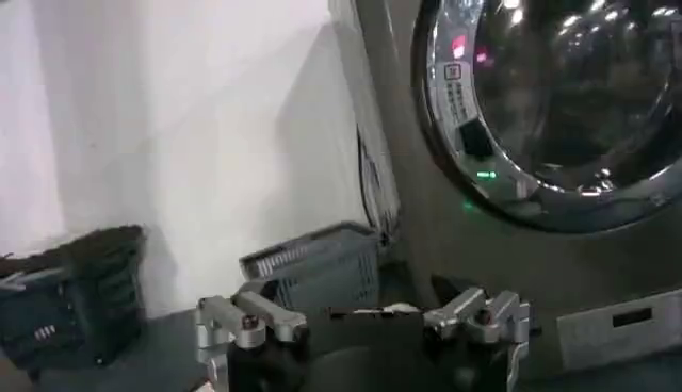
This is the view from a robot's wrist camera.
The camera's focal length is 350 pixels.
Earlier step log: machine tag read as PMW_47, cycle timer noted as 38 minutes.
Prompt: What's the z-distance of the door at pixel 554,108 from the camera in centimetres? Leave out the unit.
Response: 58.0

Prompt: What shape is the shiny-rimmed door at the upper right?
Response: The door is round.

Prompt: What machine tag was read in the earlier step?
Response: The machine tag was read as PMW_47.

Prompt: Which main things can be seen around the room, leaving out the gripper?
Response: A front-loading washer or dryer, a grey basket, a black bag or case, a white wall

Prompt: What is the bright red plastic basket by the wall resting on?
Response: The basket by the wall is grey, not red, and it appears to be resting on the floor.

